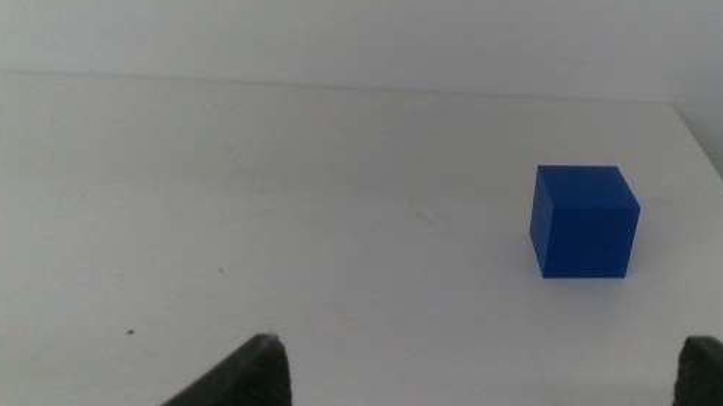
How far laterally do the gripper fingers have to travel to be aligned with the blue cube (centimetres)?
Right: 6.9 centimetres
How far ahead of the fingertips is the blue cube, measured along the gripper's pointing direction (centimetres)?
~25.2 centimetres
